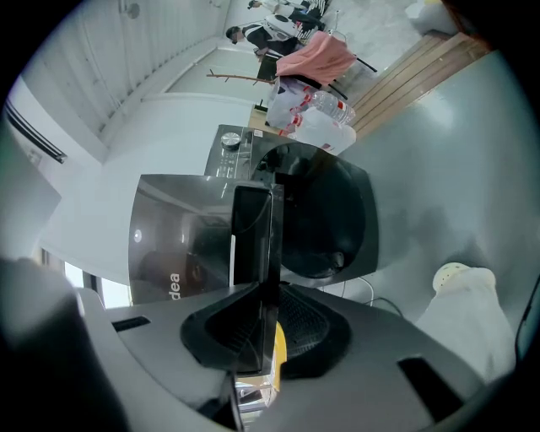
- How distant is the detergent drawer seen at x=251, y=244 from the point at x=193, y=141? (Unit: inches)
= 60.2
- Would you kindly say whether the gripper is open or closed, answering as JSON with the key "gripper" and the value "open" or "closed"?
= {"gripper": "open"}
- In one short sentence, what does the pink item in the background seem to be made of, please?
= The pink item seems to be made of fabric.
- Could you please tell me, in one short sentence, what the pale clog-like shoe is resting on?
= The pale shoe is resting on the smooth grey floor.
